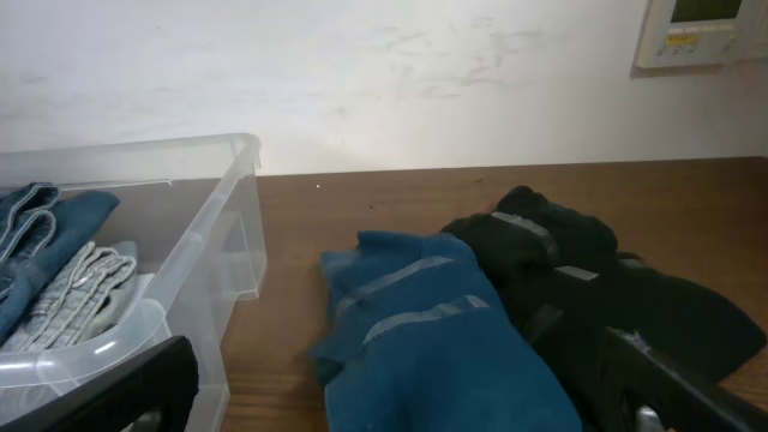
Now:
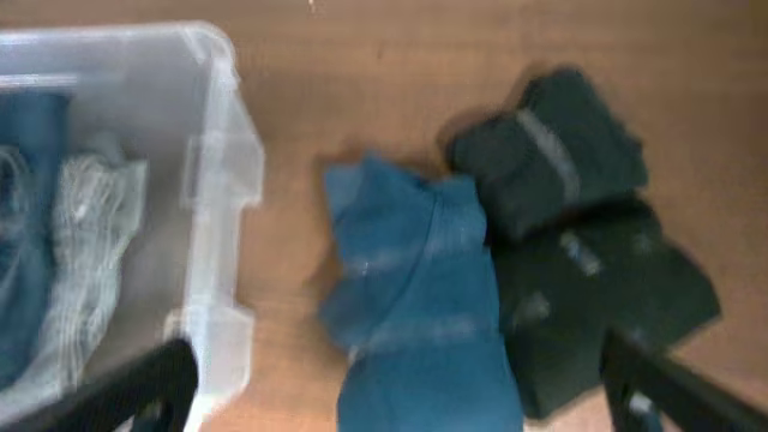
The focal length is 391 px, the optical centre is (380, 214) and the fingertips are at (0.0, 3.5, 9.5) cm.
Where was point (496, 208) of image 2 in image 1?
[485, 257]
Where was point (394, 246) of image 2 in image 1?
[389, 271]
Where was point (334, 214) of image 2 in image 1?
[332, 276]
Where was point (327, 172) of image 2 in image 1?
[325, 256]
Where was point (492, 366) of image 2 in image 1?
[507, 334]
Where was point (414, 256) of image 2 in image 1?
[409, 271]
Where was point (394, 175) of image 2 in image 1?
[389, 234]
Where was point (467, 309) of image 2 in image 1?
[466, 293]
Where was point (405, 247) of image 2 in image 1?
[399, 269]
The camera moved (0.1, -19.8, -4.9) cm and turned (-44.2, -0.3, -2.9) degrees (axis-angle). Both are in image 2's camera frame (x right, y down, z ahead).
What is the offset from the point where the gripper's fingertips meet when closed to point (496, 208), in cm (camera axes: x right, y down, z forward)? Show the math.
In image 1: (485, 257)
Lens distortion: small
Corrected for the turn = (485, 257) rotated by (44.2, 0.3, 2.9) degrees = (521, -83)
Shift in y = -83 − 208 = -291 px
Pixels from centre = -83 − 214 = -297 px
Depth = (focal length × move down − pixels from centre × move ahead) / shift = (391 × (-19.8) − (-297) × (-4.9)) / (-291) = (-7741.8 − 1455.3) / (-291) = -9197.1 / (-291) = 31.6 cm
Right of the camera = (x − centre x) × depth / focal length = (496 − 380) × 31.6 / 391 = 9.4 cm
Down from the camera = (y − centre y) × depth / focal length = (208 − 214) × 31.6 / 391 = -0.5 cm
From the fingertips = (right, down, depth) − fingertips = (9.4, -0.5, 31.6) − (0.0, 3.5, 9.5) = (9.4, -4.0, 22.1) cm
Between the fingers? no
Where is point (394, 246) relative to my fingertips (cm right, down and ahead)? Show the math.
In image 1: (389, 271)
Lens distortion: small
Corrected for the turn = (389, 271) rotated by (44.2, 0.3, 2.9) degrees = (399, -68)
Shift in y = -68 − 246 = -314 px
Pixels from centre = -68 − 214 = -282 px
Depth = (focal length × move down − pixels from centre × move ahead) / shift = (391 × (-19.8) − (-282) × (-4.9)) / (-314) = (-7741.8 − 1381.8) / (-314) = -9123.6 / (-314) = 29.1 cm
Right of the camera = (x − centre x) × depth / focal length = (394 − 380) × 29.1 / 391 = 1.0 cm
Down from the camera = (y − centre y) × depth / focal length = (246 − 214) × 29.1 / 391 = 2.4 cm
From the fingertips = (right, down, depth) − fingertips = (1.0, 2.4, 29.1) − (0.0, 3.5, 9.5) = (1.0, -1.1, 19.6) cm
Between the fingers? no
